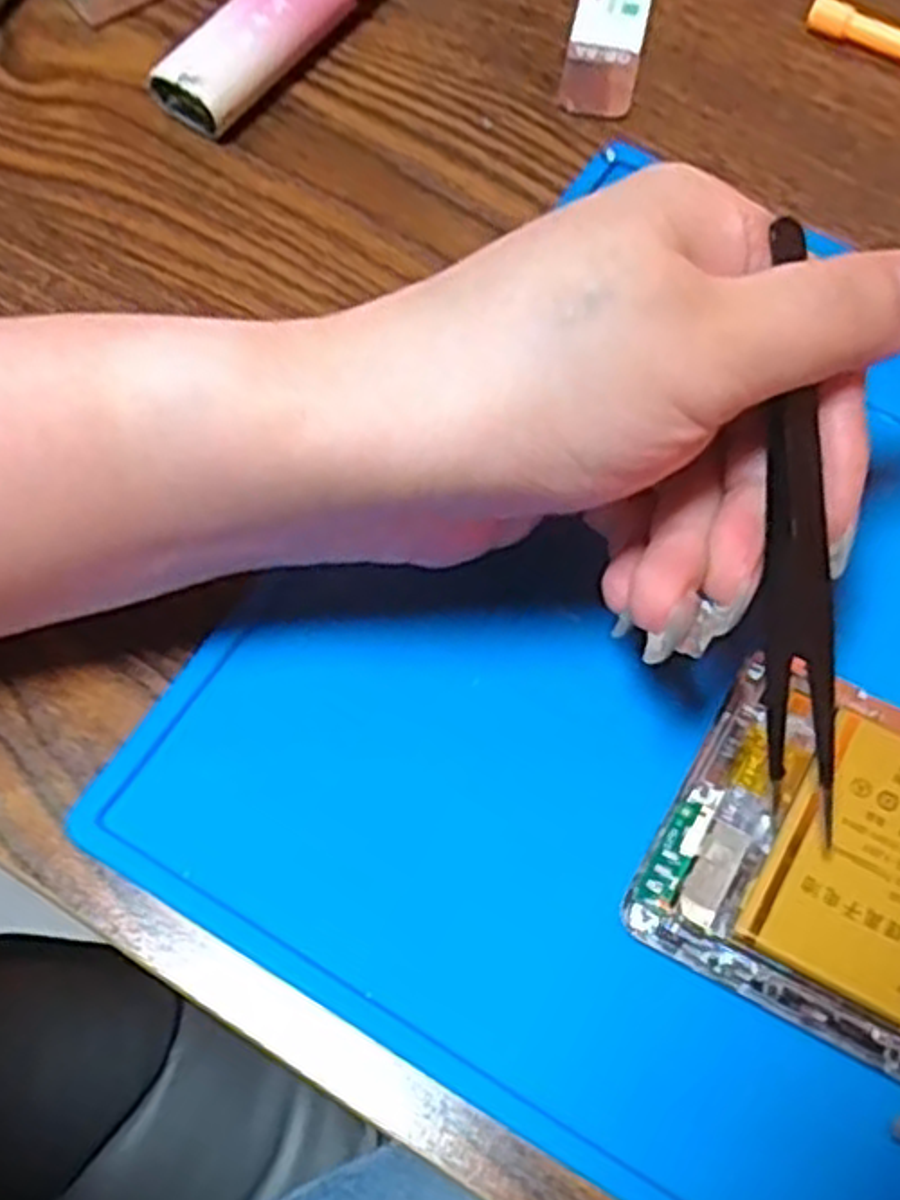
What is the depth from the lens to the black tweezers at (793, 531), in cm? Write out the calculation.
Edge pixels: (777, 218), (777, 800)
Real size across the view ~ 11.2 cm
Size in pixels = 800 - 218 = 582 px
Focal length ~ 1110 px
Distance = focal length * real size / size in pixels = 1110 * 11.2 / 582 = 21.4 cm
